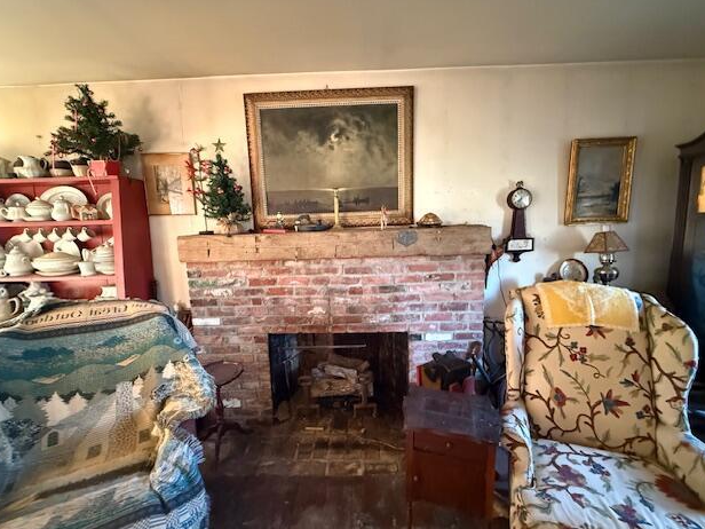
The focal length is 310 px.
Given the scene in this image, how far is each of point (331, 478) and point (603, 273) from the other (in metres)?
2.12

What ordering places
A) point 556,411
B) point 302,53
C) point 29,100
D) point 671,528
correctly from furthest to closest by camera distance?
point 29,100
point 302,53
point 556,411
point 671,528

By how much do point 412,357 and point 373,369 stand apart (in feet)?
1.36

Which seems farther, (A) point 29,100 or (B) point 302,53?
(A) point 29,100

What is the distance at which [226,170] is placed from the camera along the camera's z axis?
209cm

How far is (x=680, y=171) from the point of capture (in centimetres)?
202

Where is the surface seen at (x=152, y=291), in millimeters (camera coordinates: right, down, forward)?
(-1484, 200, 2337)

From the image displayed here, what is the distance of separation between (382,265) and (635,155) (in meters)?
1.88

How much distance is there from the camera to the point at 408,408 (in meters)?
1.41

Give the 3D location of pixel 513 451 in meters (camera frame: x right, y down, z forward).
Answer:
(0.61, 0.70, 1.19)

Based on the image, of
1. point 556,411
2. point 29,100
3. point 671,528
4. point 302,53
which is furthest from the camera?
point 29,100

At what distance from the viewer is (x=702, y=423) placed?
175 cm

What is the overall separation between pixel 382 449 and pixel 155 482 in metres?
1.24

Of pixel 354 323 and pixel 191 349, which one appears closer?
pixel 191 349

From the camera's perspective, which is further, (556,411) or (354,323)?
(354,323)

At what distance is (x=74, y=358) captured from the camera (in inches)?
55.7

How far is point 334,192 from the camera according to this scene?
6.99 feet

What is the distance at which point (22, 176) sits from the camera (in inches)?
80.7

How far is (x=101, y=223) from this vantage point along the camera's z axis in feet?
6.73

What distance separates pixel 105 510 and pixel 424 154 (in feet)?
7.72

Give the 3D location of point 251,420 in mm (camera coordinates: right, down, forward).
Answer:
(-715, 1103, 2223)

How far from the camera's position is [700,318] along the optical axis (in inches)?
75.9

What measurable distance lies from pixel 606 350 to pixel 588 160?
139 cm
